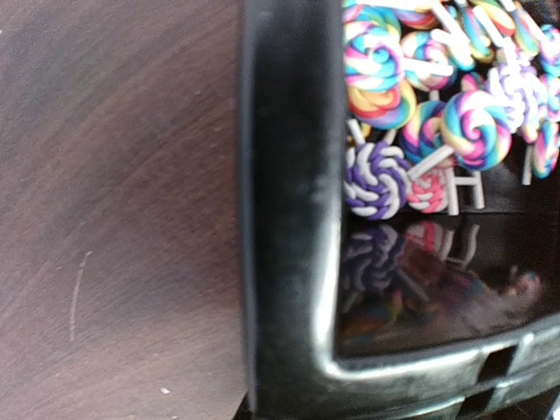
> Order the point at (276, 215) and the point at (229, 317) by distance to the camera: which is closest?
point at (276, 215)
> How much distance separates the camera from the point at (171, 281) (inches)?
4
> Which is the far one, the point at (144, 254) or the black tray at pixel (289, 219)?
point at (144, 254)
> Guess how far the point at (444, 46) is from the lens. Measure in inches.
3
> How far does the camera sit from the point at (129, 86) (inches)?
4
> how far away is the point at (95, 310) from the camera in this shot
Measure in inches.
4
